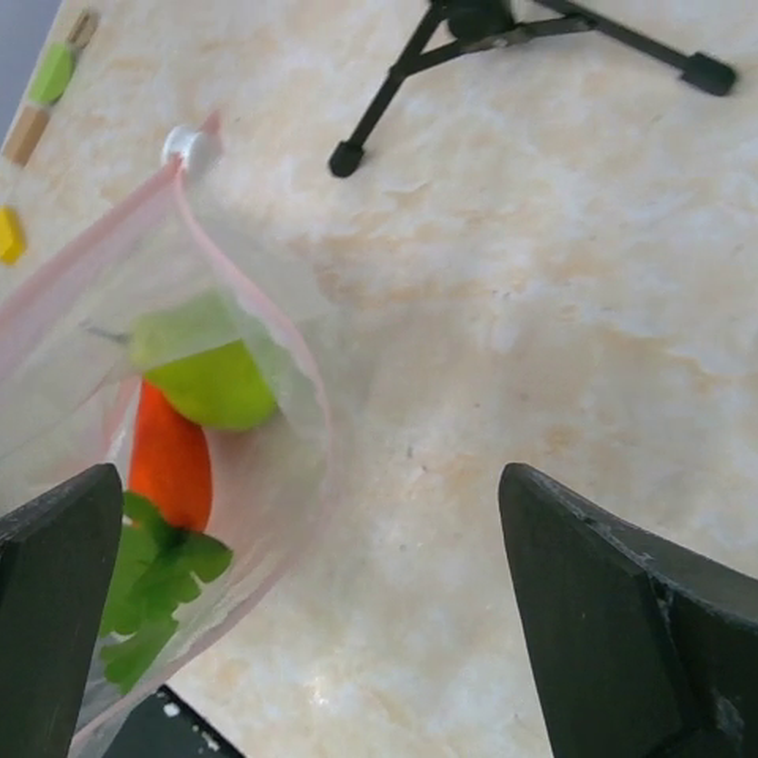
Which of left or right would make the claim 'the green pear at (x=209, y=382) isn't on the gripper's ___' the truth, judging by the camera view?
right
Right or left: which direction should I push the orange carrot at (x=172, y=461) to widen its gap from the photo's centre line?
left
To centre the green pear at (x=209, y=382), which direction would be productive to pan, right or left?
left
